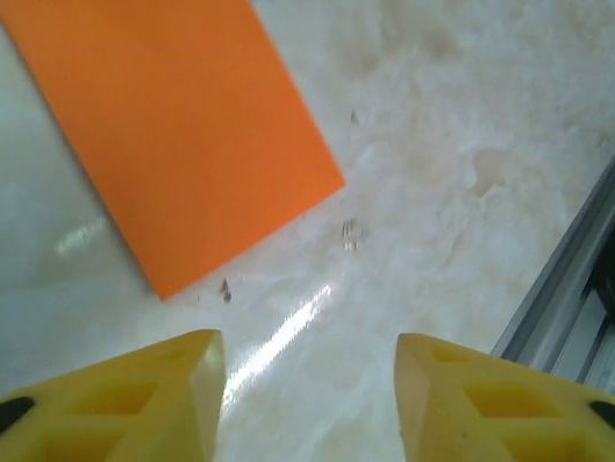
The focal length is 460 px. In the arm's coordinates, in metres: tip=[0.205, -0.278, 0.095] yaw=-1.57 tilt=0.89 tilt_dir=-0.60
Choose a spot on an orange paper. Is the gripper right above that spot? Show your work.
Orange paper: pixel (172, 98)
Spot straight below the gripper: (172, 328)
Offset right in the picture ≈ -0.008 m
Offset up in the picture ≈ 0.085 m
Picture right, in the arm's axes = (cos(yaw), sin(yaw)) = (cos(-1.57), sin(-1.57)) = (0.001, -1.000)
Picture up, in the arm's axes = (-sin(yaw), cos(yaw)) = (1.000, 0.001)
Move = offset right × picture right + offset up × picture up = -0.008 × (0.001, -1.000) + 0.085 × (1.000, 0.001) = (0.085, 0.008) m
New position = tip + move = (0.205, -0.278) + (0.085, 0.008) = (0.290, -0.270) m
Length of the move = √(0.085² + 0.008²) = 0.085 m
Lined up (within 0.02 m)? 0.085 ≥ 0.02, so no
